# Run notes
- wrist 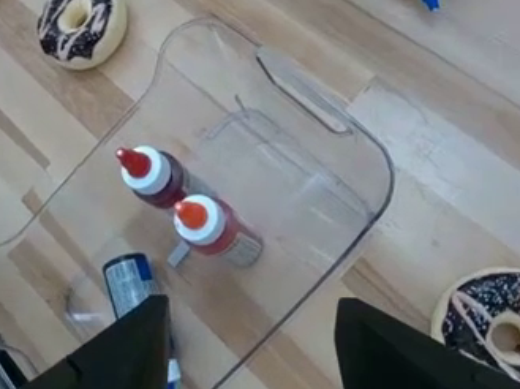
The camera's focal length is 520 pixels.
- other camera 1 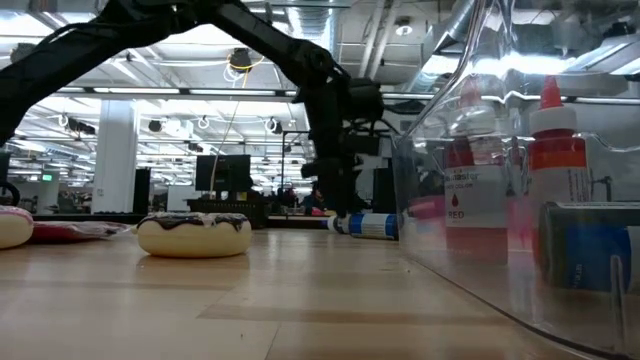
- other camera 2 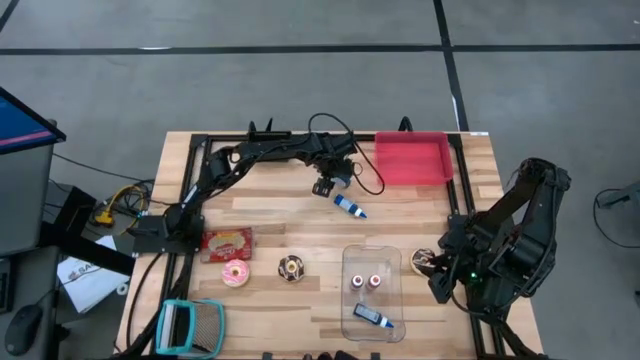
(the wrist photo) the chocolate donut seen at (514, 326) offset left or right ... right by 17.1 centimetres
